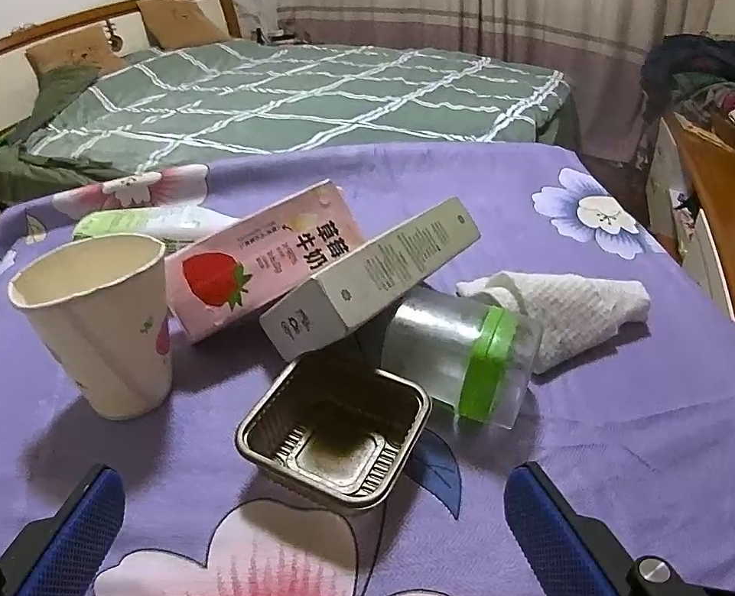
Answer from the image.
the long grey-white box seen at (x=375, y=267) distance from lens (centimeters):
22
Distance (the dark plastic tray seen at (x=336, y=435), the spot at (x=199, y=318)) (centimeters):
10
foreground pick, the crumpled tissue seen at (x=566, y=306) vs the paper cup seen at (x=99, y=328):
paper cup
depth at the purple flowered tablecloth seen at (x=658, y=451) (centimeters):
21
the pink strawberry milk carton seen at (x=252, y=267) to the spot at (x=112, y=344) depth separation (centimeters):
6
